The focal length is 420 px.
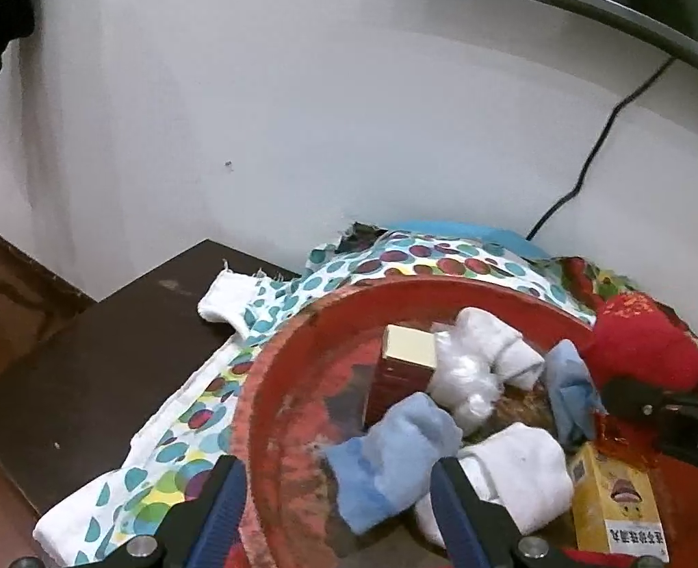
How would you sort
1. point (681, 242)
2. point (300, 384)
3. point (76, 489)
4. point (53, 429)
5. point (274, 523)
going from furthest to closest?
point (681, 242), point (53, 429), point (76, 489), point (300, 384), point (274, 523)

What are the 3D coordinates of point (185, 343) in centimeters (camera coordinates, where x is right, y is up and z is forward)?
(-20.1, -6.9, 48.7)

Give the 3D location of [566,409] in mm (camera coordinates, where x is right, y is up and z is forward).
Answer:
(147, -79, 246)

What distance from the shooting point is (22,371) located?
395mm

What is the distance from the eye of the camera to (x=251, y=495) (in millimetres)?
157

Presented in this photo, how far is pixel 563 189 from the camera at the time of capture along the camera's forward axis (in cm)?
42.5

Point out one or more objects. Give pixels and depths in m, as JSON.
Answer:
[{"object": "yellow box", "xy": [618, 508], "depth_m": 0.178}, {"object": "dark low table", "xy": [83, 371], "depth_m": 0.418}, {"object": "light blue sock", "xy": [393, 466], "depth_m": 0.166}, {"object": "plastic wad", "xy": [464, 378], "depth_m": 0.246}, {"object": "round red tray", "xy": [269, 495], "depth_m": 0.194}, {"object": "cream-topped box", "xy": [406, 357], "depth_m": 0.211}]

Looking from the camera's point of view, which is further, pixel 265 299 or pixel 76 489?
pixel 265 299

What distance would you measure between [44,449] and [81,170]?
2.510 ft

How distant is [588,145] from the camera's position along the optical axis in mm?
392

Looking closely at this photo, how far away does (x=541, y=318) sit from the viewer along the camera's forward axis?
13.16 inches

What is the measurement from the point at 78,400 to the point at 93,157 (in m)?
0.651

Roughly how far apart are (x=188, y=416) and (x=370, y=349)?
0.148 meters

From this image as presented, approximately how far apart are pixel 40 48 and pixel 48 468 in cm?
104.3

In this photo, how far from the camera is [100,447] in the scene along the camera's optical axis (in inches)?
13.42

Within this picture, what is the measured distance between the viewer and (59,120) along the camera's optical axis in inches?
31.87

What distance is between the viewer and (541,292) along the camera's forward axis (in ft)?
1.258

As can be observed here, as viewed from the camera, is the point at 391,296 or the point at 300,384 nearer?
the point at 300,384
